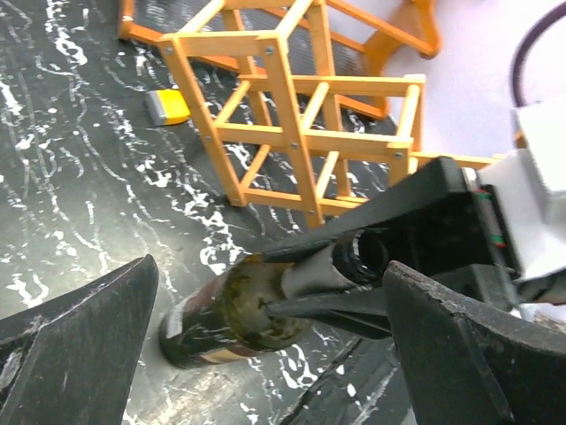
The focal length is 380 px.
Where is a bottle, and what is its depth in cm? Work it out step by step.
Position in the image: (217, 328)
Endpoints: (244, 257), (298, 337)
Apparent size = √((298 - 244)² + (337 - 257)²) = 97 px
True size ≈ 7.2 cm
Distance = focal length · true size / apparent size = 380 · 7.2 / 97 = 28.2 cm
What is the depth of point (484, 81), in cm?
70.5
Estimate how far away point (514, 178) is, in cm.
17.8
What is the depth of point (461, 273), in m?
0.176
